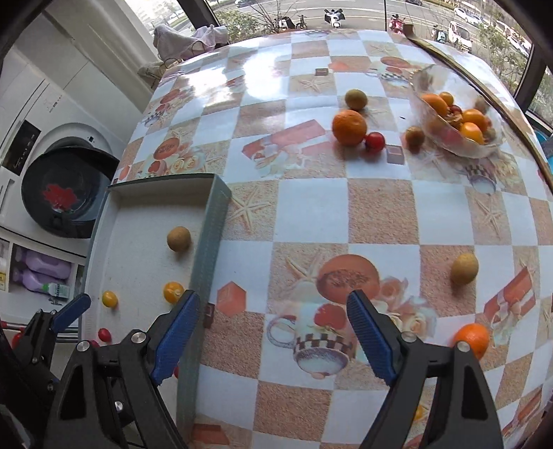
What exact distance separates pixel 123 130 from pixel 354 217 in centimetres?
125.0

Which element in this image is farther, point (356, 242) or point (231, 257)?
point (231, 257)

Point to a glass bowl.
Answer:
(433,136)

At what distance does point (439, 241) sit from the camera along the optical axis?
0.153 m

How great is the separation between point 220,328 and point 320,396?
0.361 feet

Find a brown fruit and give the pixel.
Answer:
(464, 268)

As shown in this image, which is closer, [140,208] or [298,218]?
[298,218]

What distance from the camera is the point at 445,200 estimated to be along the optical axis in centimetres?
16.2

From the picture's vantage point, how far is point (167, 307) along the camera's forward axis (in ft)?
0.639

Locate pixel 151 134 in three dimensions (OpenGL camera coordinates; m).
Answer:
(-0.222, 0.165, -0.318)

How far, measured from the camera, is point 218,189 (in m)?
0.197

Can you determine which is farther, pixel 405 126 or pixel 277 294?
pixel 405 126

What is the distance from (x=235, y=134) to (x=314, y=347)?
249 mm

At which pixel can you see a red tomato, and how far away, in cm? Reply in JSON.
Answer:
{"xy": [375, 141], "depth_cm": 18.3}

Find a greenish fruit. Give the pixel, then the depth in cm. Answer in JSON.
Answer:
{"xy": [356, 98], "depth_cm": 20.5}

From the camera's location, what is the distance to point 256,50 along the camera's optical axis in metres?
0.323

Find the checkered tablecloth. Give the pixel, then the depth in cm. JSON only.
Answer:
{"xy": [313, 207], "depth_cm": 19.5}

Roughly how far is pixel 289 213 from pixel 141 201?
21.0cm

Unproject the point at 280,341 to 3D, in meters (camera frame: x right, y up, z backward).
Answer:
(0.004, -0.098, -0.163)

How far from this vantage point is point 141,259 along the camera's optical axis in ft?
0.737

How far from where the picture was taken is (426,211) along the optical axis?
0.165 metres

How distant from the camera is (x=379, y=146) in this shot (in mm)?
184

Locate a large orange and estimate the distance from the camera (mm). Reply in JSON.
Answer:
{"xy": [349, 127], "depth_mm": 182}
